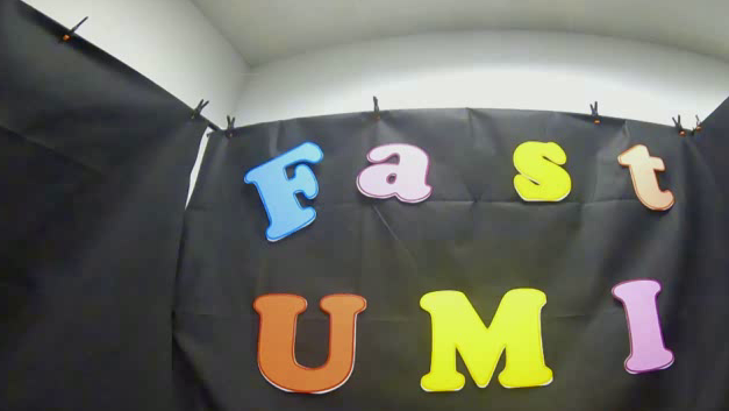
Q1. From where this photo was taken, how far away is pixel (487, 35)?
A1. around 1.76 m

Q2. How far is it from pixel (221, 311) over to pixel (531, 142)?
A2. around 1.11 m

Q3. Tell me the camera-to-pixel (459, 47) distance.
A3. around 1.74 m

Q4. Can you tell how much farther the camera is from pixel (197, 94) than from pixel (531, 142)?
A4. around 0.55 m

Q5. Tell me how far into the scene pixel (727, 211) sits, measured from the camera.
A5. around 0.84 m

